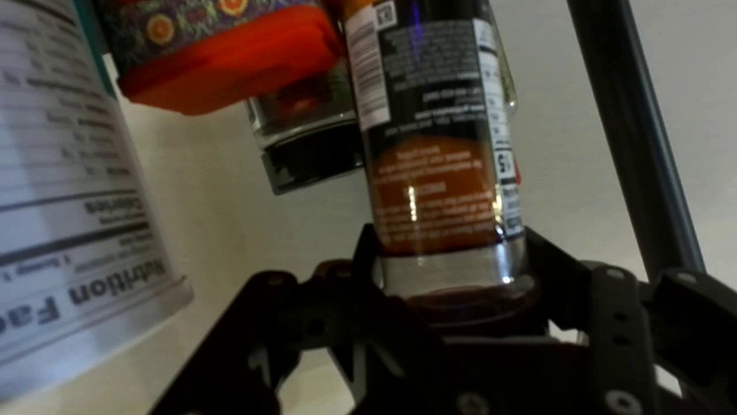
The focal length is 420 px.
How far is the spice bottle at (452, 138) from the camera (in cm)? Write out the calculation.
Actual size ≈ 4.5 cm
Edges: (364, 151), (509, 131)
Size in pixels = √((509 - 364)² + (151 - 131)²) = 146 px
Depth = focal length · actual size / size in pixels = 420 · 4.5 / 146 = 12.9 cm
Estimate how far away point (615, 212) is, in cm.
39.7
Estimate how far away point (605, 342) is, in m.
0.09
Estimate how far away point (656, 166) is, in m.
0.24
